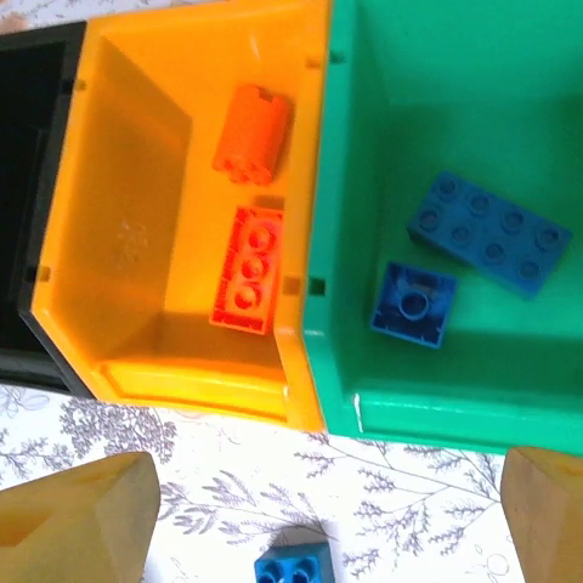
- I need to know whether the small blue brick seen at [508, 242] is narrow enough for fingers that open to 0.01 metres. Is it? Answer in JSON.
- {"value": false}
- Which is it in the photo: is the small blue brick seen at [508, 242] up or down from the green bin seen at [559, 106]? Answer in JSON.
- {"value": "down"}
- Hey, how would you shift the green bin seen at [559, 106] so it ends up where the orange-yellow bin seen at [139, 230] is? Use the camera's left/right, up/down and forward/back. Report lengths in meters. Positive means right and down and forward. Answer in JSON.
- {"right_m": -0.210, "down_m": 0.057, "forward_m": 0.020}
